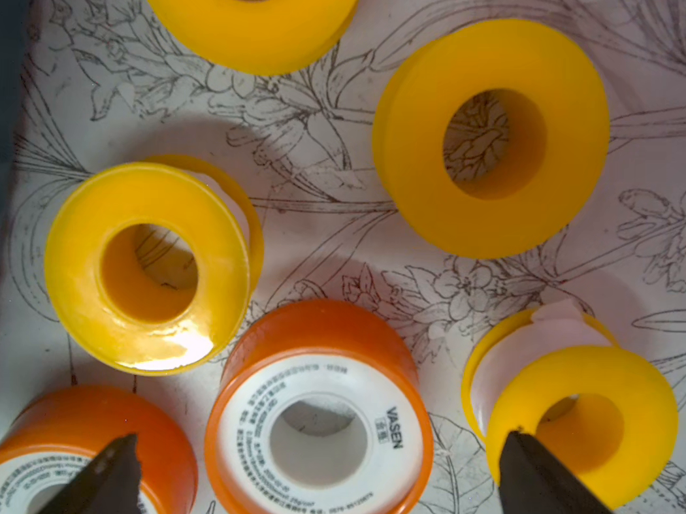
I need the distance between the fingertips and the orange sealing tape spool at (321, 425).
5.6 centimetres.
